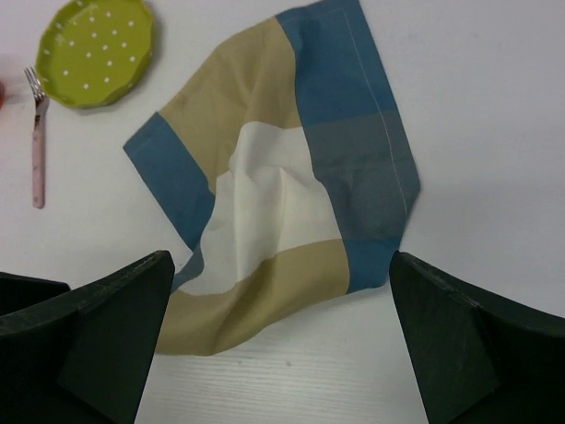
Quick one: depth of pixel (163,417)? 39.1 centimeters
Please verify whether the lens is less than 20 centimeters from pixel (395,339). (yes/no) No
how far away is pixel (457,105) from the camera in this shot 37.9 centimeters
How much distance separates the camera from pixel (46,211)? 48.7 centimeters
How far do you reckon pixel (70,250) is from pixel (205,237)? 22.2 centimeters
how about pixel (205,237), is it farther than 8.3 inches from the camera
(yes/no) Yes
